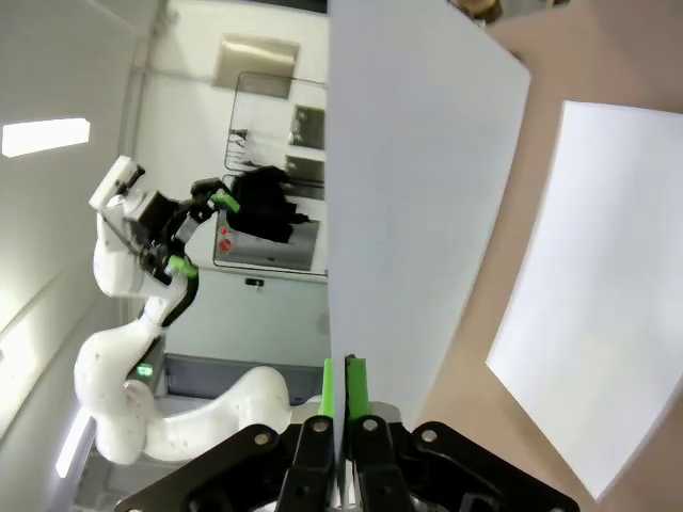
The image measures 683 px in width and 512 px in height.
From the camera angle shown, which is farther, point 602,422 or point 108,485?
point 108,485

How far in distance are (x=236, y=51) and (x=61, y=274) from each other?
275.5 centimetres

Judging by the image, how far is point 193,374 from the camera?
4868 mm

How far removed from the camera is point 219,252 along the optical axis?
4348 mm

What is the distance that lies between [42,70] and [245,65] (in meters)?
2.224

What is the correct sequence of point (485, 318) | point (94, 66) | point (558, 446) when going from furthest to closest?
point (94, 66) > point (485, 318) > point (558, 446)

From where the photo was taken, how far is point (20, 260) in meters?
1.904

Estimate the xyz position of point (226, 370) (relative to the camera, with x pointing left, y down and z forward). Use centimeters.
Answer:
(157.4, 140.2, 490.2)

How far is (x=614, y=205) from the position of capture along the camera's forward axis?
253 mm

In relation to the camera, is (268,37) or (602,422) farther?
(268,37)

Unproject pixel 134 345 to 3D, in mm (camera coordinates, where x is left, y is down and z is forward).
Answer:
(407, 153, 665)

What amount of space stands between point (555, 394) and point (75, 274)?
3.509 meters

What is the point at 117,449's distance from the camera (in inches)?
25.46

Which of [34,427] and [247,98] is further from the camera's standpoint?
[247,98]

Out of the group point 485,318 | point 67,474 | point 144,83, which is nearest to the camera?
point 485,318

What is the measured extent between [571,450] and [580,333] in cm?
10.3

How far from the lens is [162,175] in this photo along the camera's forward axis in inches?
151.16

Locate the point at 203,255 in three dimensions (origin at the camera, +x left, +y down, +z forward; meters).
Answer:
(1.654, -0.134, 4.340)

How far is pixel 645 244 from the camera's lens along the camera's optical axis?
0.221 m

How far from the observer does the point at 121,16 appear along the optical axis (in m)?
2.472

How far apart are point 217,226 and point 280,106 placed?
153.1cm

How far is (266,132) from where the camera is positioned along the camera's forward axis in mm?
3865

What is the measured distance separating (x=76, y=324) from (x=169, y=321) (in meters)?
2.950
